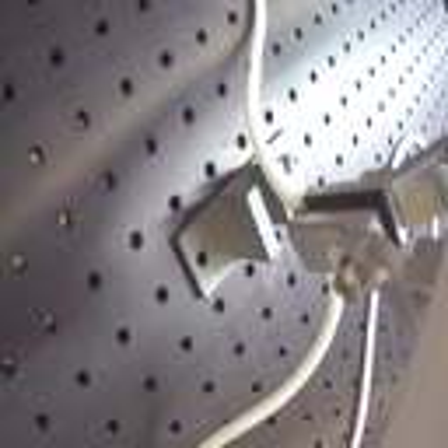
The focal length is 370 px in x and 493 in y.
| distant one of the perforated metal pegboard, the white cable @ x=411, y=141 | the white cable |
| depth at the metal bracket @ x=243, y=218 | 0.186 m |
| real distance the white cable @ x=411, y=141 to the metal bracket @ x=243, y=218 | 0.226 m |
